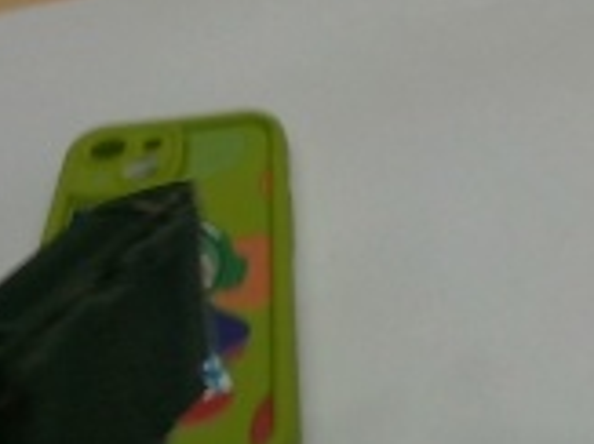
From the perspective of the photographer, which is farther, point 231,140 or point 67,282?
point 231,140

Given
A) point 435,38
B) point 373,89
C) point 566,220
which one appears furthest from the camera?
point 435,38

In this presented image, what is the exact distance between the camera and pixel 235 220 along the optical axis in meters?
0.260

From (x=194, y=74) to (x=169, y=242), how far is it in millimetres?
265

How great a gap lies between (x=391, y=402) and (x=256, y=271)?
0.058 meters

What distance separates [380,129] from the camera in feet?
0.985

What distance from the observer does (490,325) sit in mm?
225

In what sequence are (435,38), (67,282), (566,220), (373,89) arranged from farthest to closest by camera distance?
(435,38), (373,89), (566,220), (67,282)

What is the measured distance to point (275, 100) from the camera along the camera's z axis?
1.058 ft

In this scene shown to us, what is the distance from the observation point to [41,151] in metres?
0.318

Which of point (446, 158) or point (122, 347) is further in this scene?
point (446, 158)

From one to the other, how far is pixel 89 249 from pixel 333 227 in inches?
7.17

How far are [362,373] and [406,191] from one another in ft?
0.249

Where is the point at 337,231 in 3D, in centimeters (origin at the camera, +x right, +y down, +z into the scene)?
(1.4, 0.3, 26.3)

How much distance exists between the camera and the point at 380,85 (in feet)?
1.052

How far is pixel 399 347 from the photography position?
0.225 metres

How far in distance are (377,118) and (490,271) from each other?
9.0cm

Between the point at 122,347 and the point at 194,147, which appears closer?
the point at 122,347

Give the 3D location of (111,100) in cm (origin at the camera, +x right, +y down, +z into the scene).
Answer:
(-7.2, -4.9, 33.7)

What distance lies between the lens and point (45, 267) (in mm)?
82

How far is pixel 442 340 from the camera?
224mm

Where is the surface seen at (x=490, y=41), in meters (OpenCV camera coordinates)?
(0.084, -0.079, 0.335)

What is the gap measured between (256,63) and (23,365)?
287 millimetres
